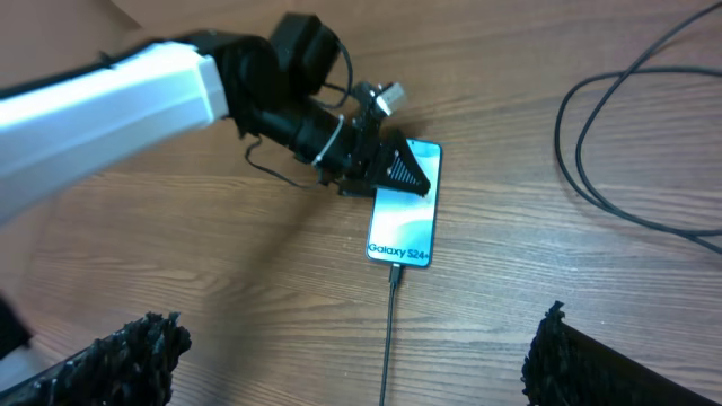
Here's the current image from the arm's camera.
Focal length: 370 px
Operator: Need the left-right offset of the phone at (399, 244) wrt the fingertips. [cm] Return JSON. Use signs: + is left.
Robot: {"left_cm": -5}
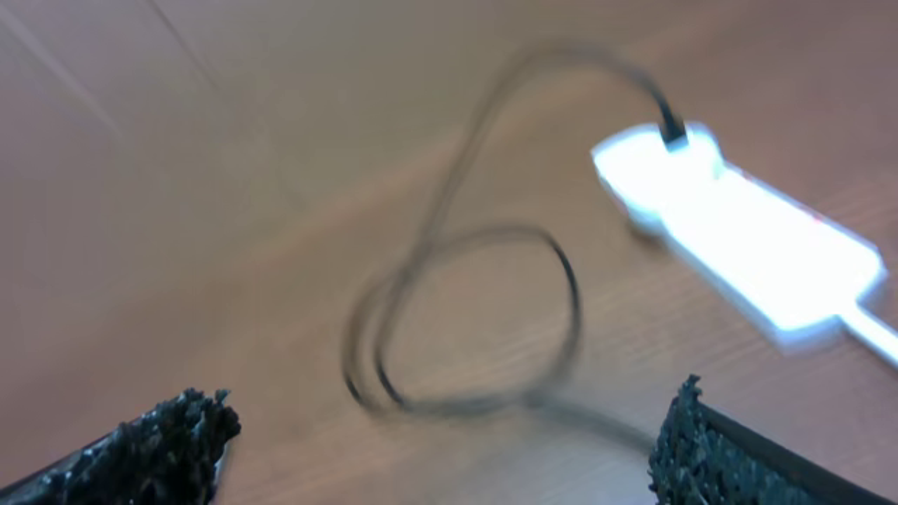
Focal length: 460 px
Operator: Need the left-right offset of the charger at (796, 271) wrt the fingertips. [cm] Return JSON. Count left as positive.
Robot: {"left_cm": -18}
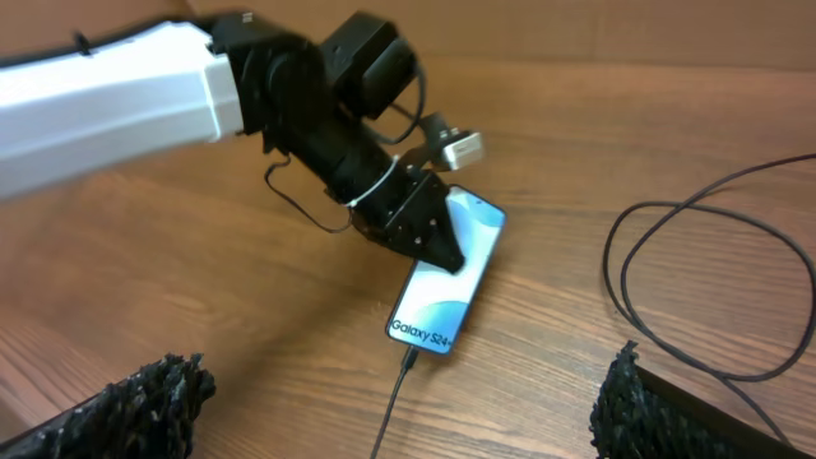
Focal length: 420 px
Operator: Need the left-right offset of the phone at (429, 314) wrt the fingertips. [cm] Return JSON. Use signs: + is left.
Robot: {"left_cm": -2}
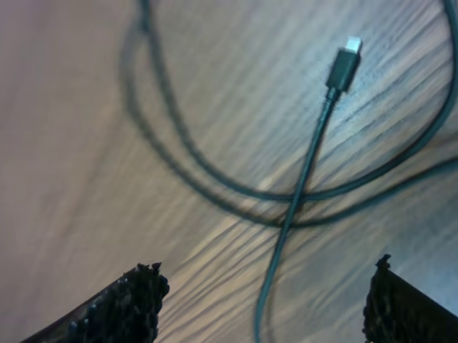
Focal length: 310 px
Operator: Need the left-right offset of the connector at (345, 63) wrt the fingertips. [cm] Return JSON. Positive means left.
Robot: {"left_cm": -4}
